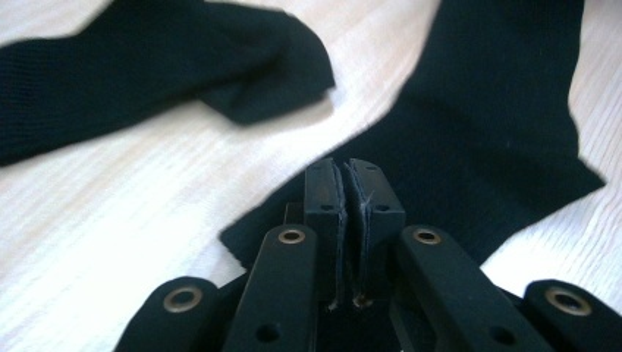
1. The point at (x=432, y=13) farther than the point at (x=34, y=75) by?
3.5 cm
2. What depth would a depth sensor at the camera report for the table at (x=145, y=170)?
14.1 cm
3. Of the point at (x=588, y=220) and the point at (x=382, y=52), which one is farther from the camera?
the point at (x=382, y=52)
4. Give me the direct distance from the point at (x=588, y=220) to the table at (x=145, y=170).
19.0 cm
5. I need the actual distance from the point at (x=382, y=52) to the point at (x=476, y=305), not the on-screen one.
15.4 cm
